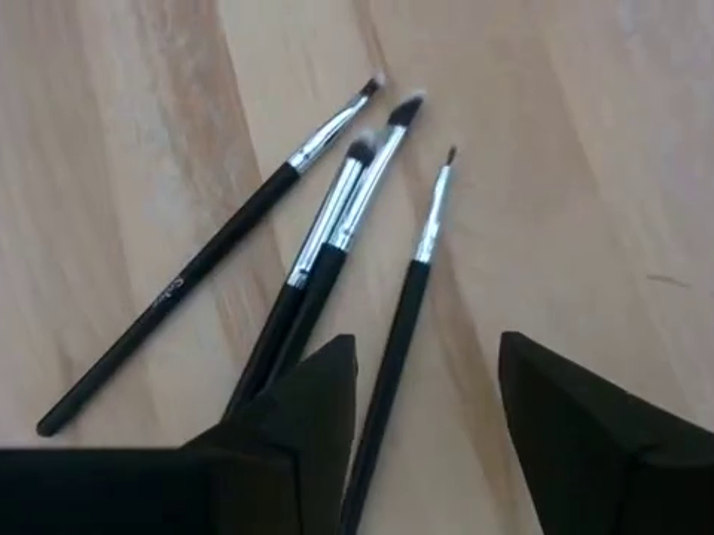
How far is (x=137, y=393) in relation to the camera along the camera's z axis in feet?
0.46

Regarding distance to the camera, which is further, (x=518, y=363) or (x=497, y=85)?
(x=497, y=85)

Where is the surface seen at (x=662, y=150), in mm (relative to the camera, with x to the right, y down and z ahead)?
(87, -33, 132)

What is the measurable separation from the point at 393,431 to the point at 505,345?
46mm

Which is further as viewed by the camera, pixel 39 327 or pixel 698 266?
pixel 39 327

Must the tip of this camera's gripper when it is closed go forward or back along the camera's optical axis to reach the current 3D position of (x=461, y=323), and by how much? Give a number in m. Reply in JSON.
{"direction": "forward", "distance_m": 0.023}

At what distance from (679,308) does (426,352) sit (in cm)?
6.9

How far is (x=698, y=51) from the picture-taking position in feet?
0.44

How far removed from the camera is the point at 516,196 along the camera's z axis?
5.32 inches

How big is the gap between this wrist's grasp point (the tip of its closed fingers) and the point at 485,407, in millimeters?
32

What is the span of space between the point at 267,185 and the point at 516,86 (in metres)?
0.08

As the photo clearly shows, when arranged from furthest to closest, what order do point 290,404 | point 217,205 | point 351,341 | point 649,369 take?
1. point 217,205
2. point 649,369
3. point 351,341
4. point 290,404

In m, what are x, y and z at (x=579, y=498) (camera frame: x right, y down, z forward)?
(0.033, 0.034, 0.069)

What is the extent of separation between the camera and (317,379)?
0.08 metres

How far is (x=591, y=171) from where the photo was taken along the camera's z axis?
13.4cm

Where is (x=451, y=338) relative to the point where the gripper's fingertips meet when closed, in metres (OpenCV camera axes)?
(0.011, 0.000, 0.023)

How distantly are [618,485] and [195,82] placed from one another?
153 mm

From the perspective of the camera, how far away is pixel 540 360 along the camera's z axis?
86mm

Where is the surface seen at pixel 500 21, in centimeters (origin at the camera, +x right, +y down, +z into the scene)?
(4.4, -7.5, 14.4)

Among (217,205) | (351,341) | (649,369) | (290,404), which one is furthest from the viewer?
(217,205)

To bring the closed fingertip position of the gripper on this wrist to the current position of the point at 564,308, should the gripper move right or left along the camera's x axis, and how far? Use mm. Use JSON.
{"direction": "right", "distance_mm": 41}

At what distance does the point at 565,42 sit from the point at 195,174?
4.67 inches

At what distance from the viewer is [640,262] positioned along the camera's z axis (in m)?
0.13

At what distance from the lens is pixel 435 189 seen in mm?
137

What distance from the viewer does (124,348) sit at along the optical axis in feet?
0.46

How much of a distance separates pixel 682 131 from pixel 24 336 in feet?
0.66
